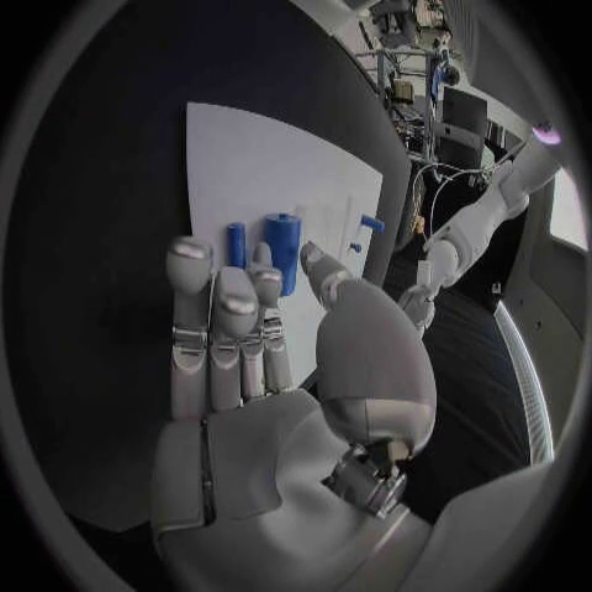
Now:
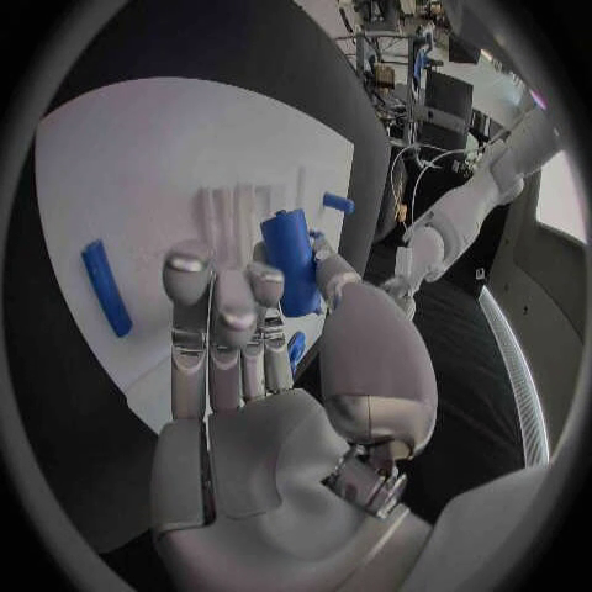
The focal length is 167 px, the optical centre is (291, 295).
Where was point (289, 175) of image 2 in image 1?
[340, 203]
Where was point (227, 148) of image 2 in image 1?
[308, 183]
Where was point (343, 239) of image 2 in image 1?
[370, 252]
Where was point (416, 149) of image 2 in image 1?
[434, 165]
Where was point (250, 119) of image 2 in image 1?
[322, 162]
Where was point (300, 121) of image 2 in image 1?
[349, 161]
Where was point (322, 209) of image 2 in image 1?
[359, 228]
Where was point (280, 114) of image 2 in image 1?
[338, 157]
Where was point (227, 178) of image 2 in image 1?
[306, 204]
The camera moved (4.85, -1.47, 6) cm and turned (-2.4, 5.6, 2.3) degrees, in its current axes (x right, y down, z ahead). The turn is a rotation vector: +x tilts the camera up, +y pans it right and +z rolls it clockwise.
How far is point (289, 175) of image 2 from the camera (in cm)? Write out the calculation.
Match in image 1: (340, 203)
Lens distortion: too large to triangulate
Depth ≈ 16.6 cm
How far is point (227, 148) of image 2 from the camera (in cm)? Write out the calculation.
Match in image 1: (308, 183)
Lens distortion: too large to triangulate
Depth ≈ 10.5 cm
